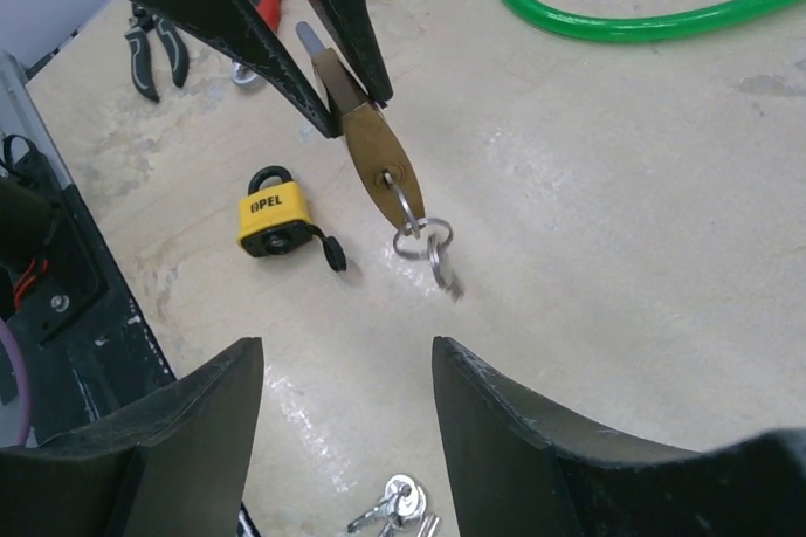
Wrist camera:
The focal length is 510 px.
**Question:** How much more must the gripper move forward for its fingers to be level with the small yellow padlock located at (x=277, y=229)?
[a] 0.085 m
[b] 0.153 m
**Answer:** b

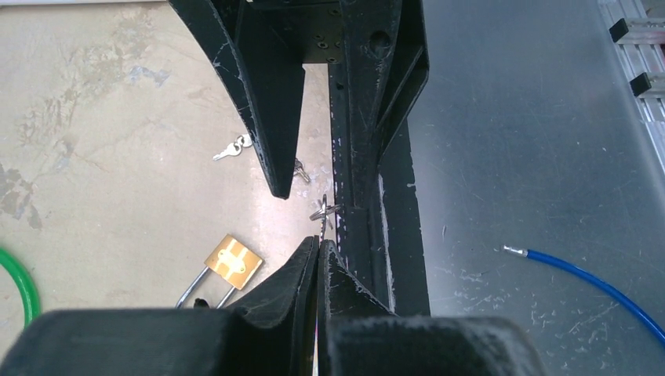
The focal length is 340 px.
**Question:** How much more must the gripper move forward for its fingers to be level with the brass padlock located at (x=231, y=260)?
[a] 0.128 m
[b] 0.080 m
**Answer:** a

